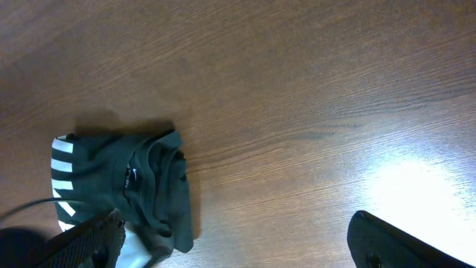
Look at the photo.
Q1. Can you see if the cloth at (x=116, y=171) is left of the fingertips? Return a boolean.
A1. True

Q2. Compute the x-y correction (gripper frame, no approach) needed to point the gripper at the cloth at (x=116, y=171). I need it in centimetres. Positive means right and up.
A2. -18.2, -13.2

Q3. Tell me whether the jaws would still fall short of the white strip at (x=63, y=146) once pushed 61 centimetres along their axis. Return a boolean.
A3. False

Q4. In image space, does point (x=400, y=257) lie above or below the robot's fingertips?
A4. Below

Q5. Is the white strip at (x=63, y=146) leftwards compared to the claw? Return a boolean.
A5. True

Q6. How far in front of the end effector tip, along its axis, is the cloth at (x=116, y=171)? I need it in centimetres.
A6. 23.2

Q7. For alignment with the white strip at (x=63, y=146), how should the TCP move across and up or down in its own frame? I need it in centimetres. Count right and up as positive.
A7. -26.6, -10.0

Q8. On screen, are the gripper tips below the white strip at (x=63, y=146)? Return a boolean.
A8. True

